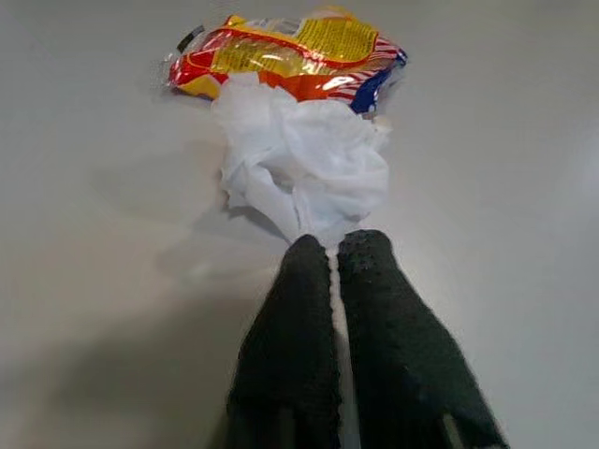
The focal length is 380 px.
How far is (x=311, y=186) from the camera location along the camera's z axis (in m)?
0.127

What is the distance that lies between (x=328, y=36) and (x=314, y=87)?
0.137 ft

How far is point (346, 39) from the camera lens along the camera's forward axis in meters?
0.219

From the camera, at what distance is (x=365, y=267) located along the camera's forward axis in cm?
8.0

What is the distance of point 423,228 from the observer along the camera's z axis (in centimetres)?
15.6

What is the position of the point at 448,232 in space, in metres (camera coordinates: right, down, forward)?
(0.059, 0.004, 0.156)

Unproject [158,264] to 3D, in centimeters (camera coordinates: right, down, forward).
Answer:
(-5.1, 1.4, 13.4)

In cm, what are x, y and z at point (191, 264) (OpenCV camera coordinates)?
(-4.0, 1.4, 13.6)

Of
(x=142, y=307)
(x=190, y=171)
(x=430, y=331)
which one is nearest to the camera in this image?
(x=430, y=331)

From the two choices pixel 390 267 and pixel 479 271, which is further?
pixel 479 271

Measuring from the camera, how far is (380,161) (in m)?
0.134

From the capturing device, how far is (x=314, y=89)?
0.656 ft

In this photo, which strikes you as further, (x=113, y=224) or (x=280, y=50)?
(x=280, y=50)

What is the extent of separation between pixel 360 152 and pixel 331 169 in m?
0.013

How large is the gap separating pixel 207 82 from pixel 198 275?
119mm

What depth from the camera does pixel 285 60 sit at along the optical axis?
0.682 feet

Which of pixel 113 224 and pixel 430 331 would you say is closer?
pixel 430 331

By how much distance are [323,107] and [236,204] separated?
1.83 inches

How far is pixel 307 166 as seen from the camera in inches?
4.97

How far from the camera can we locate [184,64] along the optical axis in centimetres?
20.3

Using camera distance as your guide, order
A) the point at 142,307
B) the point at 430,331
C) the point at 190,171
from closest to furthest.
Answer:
the point at 430,331 < the point at 142,307 < the point at 190,171
